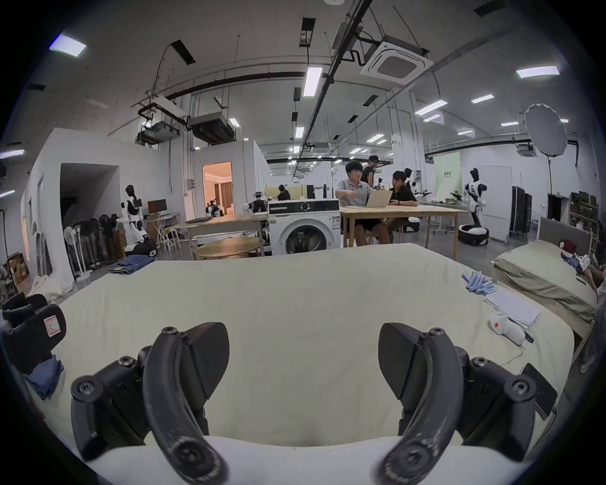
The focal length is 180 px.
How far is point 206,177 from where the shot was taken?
600.7cm

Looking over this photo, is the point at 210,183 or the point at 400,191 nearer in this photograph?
the point at 400,191

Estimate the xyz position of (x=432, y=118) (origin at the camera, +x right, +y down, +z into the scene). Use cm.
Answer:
(554.4, -530.0, 513.6)

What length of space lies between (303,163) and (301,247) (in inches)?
292.35

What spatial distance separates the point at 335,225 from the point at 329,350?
1.220 metres

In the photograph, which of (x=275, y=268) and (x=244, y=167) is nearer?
(x=275, y=268)

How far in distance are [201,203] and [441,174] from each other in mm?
7829

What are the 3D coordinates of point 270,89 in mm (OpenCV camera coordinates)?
(-1202, -5728, 5074)

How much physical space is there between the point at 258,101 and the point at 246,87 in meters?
1.215

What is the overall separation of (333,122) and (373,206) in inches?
349.20

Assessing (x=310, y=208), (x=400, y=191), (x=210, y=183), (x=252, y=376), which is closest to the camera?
(x=252, y=376)

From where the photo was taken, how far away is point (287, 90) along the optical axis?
17.213ft

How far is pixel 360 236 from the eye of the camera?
6.404 feet

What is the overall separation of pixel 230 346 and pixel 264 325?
0.104 metres

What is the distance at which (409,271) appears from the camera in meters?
0.651

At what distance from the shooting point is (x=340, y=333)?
14.55 inches

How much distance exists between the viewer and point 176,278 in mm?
681

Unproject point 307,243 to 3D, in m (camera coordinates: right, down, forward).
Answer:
(0.043, 0.007, 1.583)

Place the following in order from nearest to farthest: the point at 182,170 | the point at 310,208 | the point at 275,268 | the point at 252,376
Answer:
the point at 252,376 < the point at 275,268 < the point at 310,208 < the point at 182,170

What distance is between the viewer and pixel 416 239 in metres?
3.307

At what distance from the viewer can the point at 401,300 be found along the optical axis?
1.528ft

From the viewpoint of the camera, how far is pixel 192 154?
5.189 meters

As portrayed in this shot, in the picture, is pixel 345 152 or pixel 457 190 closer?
pixel 457 190
